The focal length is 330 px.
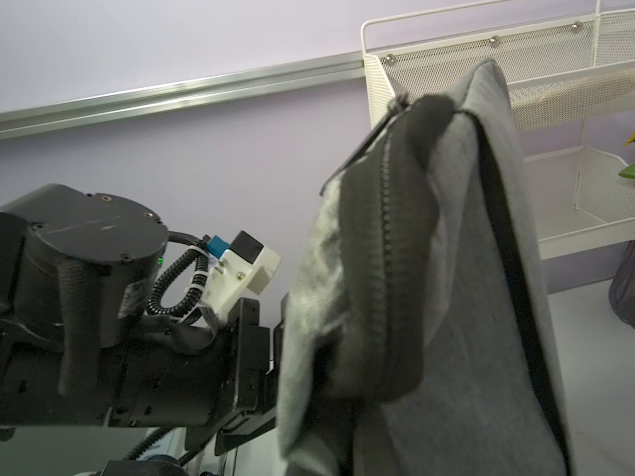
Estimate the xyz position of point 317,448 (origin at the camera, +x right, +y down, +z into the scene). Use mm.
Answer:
(0, 40, 72)

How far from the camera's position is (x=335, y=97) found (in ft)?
1.477

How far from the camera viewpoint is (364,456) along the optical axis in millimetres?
67

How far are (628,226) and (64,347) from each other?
0.583 meters

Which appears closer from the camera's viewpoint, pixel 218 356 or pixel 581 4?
pixel 218 356

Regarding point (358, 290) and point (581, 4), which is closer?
point (358, 290)

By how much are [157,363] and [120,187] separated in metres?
0.359

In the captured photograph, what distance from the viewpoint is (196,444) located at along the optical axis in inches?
9.63

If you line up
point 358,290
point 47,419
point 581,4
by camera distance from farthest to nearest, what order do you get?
point 581,4, point 47,419, point 358,290

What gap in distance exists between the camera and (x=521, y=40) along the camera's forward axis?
41.3 centimetres

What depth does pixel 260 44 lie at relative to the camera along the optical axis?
41.7 centimetres

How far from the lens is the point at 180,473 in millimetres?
314

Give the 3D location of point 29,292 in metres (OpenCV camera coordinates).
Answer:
(-0.127, 0.022, 0.159)

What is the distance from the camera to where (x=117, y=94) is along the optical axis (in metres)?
0.419

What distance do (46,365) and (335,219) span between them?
18.4cm

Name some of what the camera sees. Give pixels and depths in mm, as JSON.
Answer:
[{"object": "zip", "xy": [387, 252], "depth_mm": 64}]

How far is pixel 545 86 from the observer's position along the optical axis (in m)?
0.319

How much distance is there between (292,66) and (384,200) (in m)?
0.408
